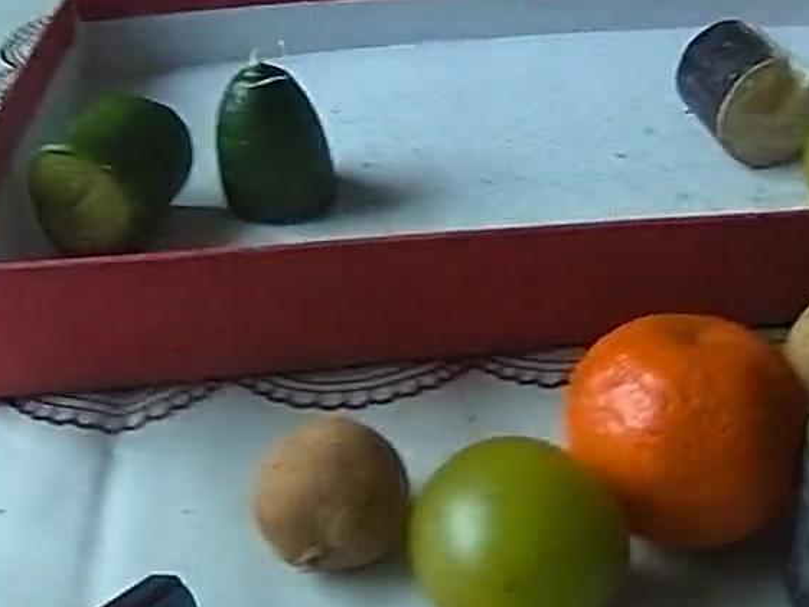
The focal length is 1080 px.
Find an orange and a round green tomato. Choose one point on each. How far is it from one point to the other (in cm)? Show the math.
Orange: at (684, 408), depth ≈ 17.5 cm
Round green tomato: at (515, 539), depth ≈ 15.6 cm
Offset across the image ≈ 3.2 cm
Depth offset = 17.5 − 15.6 = 1.9 cm
Total distance = √(offset across the image² + depth offset²) = √(3.2² + 1.9²) = 3.7 cm
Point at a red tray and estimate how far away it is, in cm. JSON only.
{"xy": [540, 193], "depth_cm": 28.8}
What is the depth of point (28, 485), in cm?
19.2
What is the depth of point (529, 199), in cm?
28.4
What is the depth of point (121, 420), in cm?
20.9
